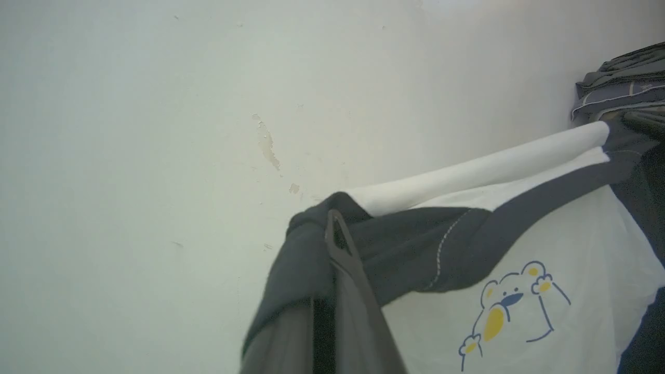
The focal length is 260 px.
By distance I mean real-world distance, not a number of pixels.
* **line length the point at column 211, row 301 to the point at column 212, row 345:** 6.7 cm
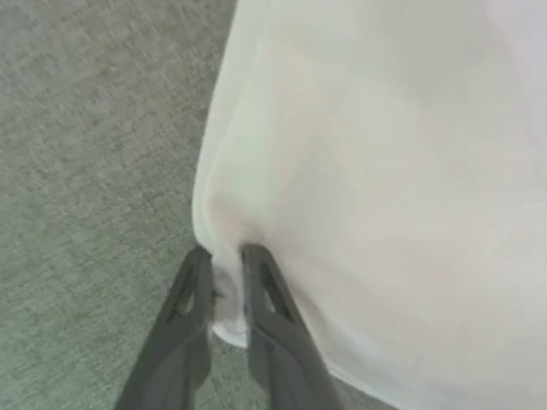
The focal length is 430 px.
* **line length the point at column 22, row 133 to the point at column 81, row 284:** 3.5 cm
